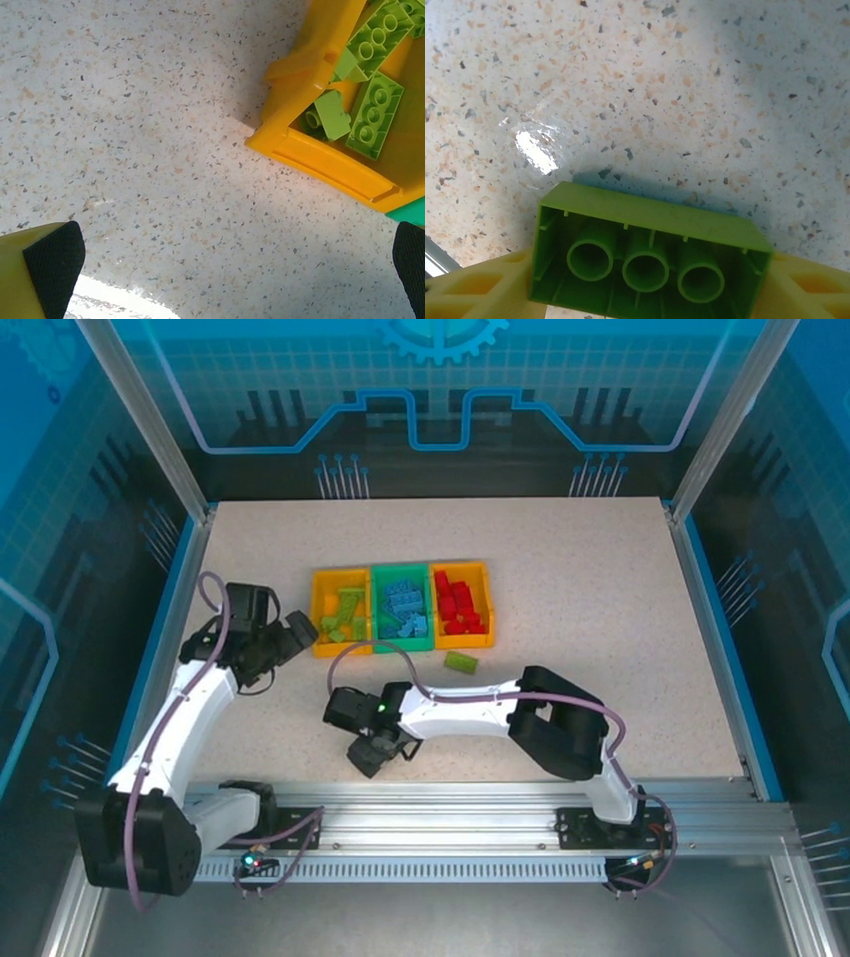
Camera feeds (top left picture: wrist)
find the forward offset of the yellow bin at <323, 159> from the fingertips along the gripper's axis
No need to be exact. 4 inches
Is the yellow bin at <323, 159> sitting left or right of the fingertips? right
